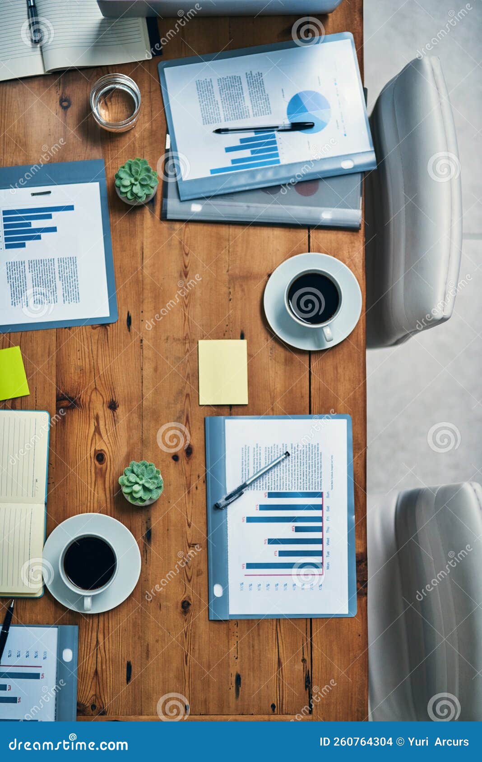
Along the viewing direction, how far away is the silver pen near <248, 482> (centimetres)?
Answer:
About 119.4 cm
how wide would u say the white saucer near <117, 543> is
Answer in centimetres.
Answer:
About 14.6 cm
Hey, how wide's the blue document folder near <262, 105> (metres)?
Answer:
About 0.214 m
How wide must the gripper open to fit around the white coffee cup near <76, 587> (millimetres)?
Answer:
About 81 mm
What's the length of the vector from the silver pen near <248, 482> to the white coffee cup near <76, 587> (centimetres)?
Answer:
About 28.7 cm
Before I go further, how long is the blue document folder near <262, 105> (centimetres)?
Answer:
About 30.7 cm
